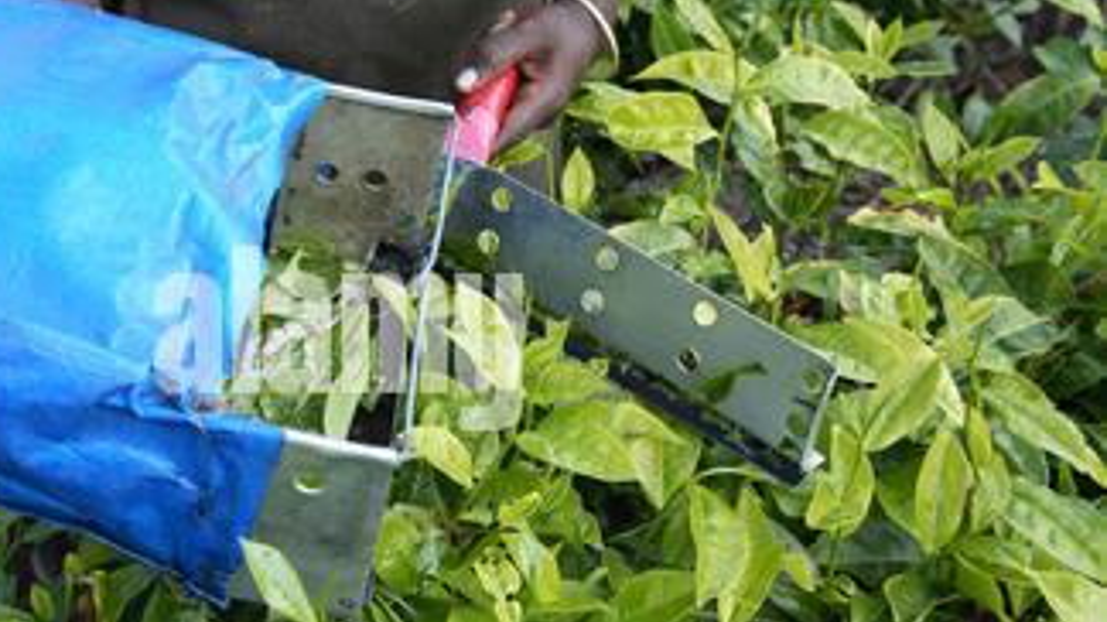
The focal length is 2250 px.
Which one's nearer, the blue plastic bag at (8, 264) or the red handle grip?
The blue plastic bag
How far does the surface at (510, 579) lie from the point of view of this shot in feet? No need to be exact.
Approximately 4 feet
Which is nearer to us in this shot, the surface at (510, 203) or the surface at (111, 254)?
The surface at (111, 254)
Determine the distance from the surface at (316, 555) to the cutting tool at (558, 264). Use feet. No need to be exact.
Approximately 1 foot
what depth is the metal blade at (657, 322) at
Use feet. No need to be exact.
Approximately 5 feet
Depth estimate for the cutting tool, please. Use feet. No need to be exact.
Approximately 5 feet
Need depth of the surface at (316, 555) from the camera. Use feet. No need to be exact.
Approximately 4 feet
